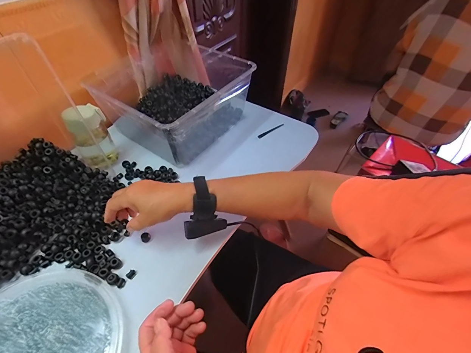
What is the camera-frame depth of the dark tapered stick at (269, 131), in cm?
66.4
